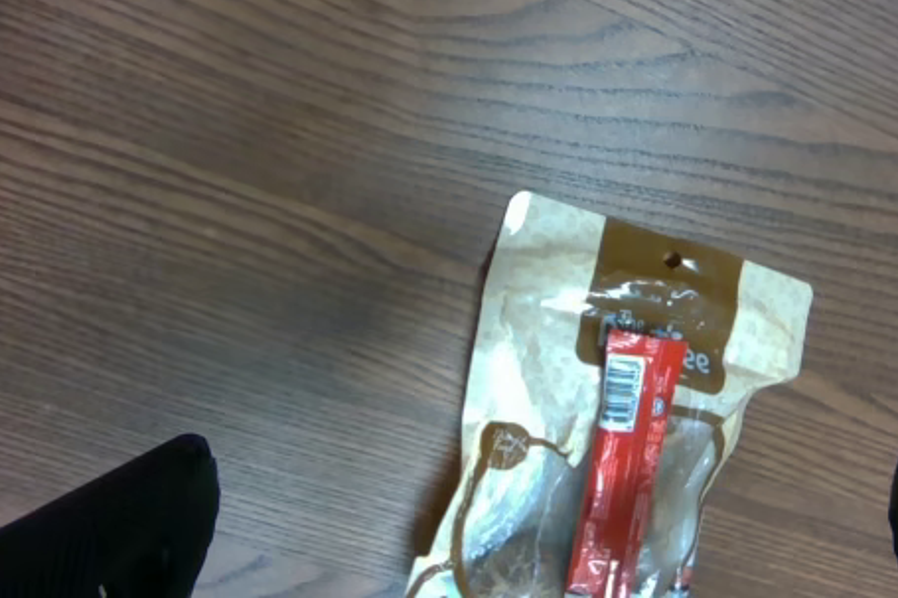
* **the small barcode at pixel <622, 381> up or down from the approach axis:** down
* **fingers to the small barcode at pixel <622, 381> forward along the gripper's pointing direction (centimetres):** 14.1
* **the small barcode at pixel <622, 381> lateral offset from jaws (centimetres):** right 3.3
